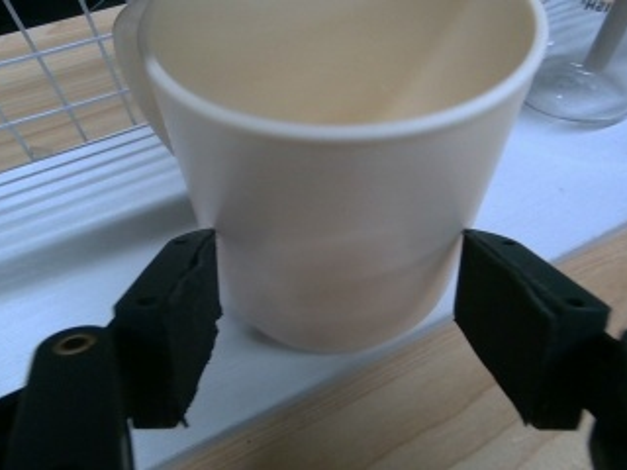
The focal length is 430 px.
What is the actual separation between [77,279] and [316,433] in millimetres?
104

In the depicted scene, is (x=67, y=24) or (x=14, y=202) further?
(x=67, y=24)

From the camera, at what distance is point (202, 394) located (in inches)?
5.19

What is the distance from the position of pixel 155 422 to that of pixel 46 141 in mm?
208

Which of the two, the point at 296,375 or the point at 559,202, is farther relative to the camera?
the point at 559,202

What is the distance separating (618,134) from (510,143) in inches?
1.97

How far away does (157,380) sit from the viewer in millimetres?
70

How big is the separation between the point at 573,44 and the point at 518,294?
0.15 metres

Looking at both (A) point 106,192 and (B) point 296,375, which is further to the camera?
(A) point 106,192

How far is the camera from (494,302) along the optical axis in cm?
8.5

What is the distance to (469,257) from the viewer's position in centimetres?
9.4

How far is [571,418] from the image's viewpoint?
73mm

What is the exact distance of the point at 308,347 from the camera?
0.450ft

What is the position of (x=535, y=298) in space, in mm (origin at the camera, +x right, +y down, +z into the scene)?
(37, 11, 73)

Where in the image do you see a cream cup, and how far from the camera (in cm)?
[341,165], 6.5 cm

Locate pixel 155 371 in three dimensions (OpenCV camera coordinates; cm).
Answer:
(-2.6, 2.3, 7.0)

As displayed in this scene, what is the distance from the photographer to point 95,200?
0.18 meters

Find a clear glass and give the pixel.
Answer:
[612,67]

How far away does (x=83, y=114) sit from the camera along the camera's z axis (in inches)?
9.29
